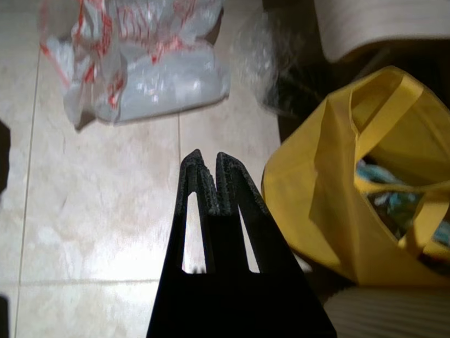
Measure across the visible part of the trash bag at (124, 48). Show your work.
Physical size ~ 33.9 cm
Edges: (45, 54), (209, 43)
Apparent size = sqrt((209 - 45)**2 + (54 - 43)**2) = 164 px
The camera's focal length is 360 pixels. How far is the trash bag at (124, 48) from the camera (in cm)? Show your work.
Distance from the camera = focal length * physical size / apparent size = 360 * 33.9 / 164 = 74.4 cm
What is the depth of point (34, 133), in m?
0.73
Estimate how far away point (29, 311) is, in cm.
63.7
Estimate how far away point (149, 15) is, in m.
0.65
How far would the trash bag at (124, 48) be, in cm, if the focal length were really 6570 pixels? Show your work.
Distance from the camera = focal length * physical size / apparent size = 6570 * 33.9 / 164 = 1358.1 cm
